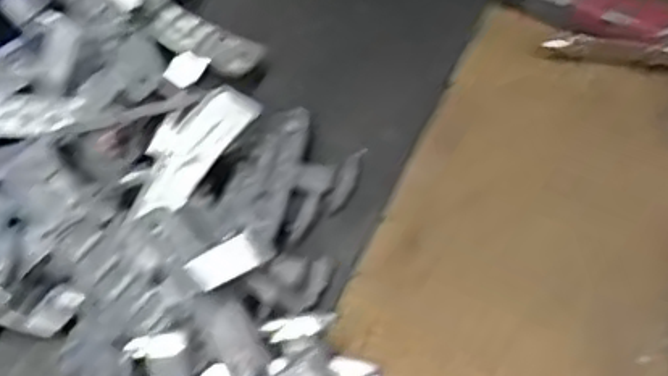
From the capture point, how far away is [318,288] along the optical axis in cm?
55.0

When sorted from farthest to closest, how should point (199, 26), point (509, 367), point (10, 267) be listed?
point (199, 26) → point (509, 367) → point (10, 267)

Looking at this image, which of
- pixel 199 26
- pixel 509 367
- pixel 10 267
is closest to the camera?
pixel 10 267

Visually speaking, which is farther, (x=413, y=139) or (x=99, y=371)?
(x=413, y=139)

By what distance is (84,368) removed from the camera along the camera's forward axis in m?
0.488

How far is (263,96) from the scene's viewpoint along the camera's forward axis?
64.2cm

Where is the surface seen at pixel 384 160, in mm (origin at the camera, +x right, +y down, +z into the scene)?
(34, -19, 635)

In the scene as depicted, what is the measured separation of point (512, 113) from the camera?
643 millimetres

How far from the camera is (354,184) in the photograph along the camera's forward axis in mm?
595

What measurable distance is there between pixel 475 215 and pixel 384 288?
0.268ft

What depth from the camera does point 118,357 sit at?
494 mm

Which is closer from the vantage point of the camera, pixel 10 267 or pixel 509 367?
pixel 10 267

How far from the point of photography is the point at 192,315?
19.63 inches

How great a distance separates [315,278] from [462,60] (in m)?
0.208

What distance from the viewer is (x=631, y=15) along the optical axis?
0.643 meters

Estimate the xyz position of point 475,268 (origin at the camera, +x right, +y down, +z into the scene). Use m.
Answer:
(0.085, 0.048, 0.577)

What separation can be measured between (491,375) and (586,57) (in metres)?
0.244

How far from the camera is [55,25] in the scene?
22.37 inches

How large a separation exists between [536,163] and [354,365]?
193 millimetres

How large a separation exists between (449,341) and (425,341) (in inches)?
0.56

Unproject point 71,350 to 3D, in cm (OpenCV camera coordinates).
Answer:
(-14.2, 8.9, 49.4)

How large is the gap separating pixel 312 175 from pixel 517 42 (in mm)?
185

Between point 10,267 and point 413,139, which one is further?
point 413,139
